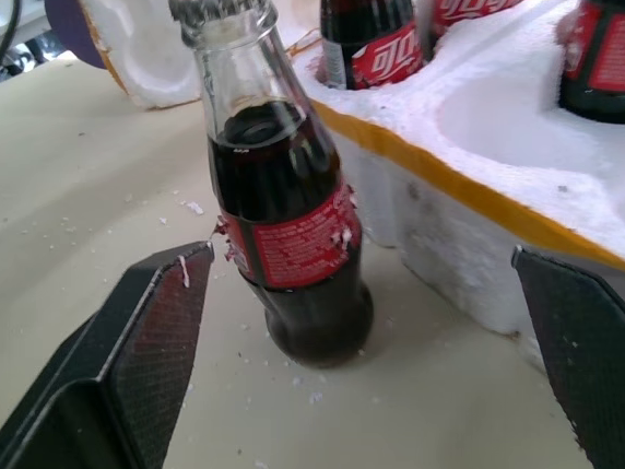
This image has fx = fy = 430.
From the camera, the crate at pixel (523, 180) is more distant than the spot at (152, 398) by eight centimetres.
Along the camera's viewing axis, the spot at (576, 207) is fourteen centimetres out.
The direct distance between the crate at pixel (523, 180) and the spot at (82, 46) works out to forty-six centimetres.
Checking the spot at (82, 46) against the spot at (332, 267), the farther from the camera turns out to be the spot at (82, 46).
